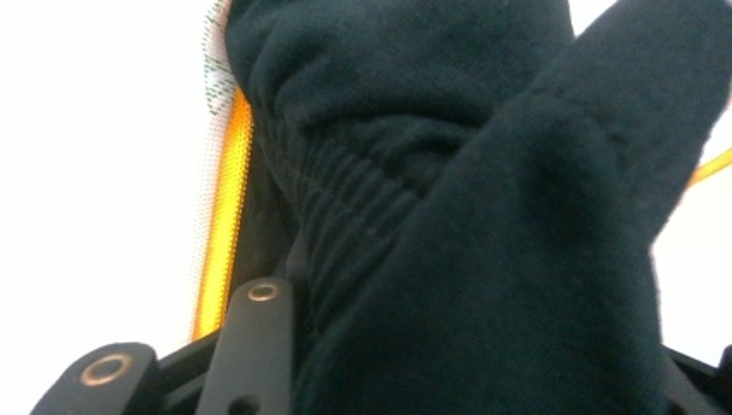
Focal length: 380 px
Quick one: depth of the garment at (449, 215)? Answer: Approx. 0.067 metres.
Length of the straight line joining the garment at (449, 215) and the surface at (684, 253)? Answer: Approx. 0.244 metres.
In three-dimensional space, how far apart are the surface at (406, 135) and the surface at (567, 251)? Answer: Approx. 0.037 metres.
